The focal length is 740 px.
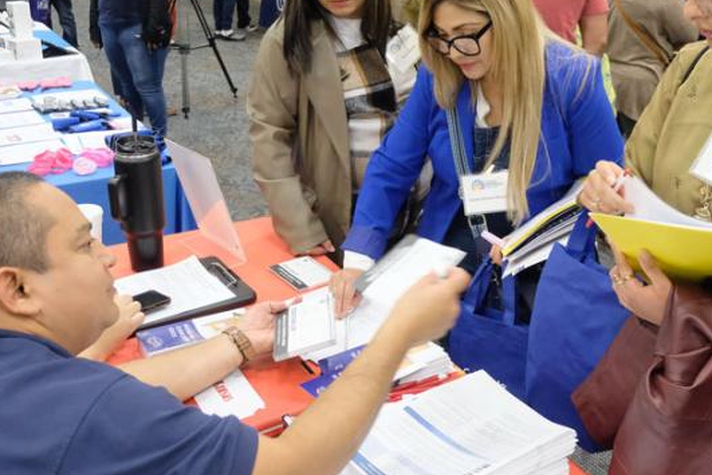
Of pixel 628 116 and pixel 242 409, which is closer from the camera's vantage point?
pixel 242 409

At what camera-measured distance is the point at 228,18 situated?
28.6 feet

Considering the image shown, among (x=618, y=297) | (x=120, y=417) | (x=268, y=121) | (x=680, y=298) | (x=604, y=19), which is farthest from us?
(x=604, y=19)

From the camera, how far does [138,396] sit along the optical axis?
2.65 feet

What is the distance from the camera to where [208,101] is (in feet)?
19.6

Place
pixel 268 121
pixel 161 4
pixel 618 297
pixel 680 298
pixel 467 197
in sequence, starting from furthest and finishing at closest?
pixel 161 4
pixel 268 121
pixel 467 197
pixel 618 297
pixel 680 298

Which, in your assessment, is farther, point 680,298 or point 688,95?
point 688,95

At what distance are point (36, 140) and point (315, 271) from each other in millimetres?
1559

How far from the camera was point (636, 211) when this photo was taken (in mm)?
1181

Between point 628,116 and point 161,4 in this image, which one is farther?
point 161,4

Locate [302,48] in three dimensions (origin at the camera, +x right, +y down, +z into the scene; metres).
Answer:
(-0.13, -0.47, 1.81)

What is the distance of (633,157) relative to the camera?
4.46ft

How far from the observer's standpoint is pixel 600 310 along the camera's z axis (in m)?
1.27

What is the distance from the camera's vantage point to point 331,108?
1.83 m

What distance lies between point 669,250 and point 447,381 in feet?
1.51

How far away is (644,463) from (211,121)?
15.7ft

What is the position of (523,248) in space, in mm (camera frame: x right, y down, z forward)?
(345, 22, 1506)

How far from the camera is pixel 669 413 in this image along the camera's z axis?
983 millimetres

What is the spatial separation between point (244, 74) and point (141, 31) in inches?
101

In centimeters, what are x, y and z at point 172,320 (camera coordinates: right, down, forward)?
(-37, 16, 152)

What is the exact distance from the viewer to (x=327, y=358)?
1.36m

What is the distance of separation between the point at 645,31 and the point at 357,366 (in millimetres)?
2999

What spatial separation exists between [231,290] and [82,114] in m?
1.74
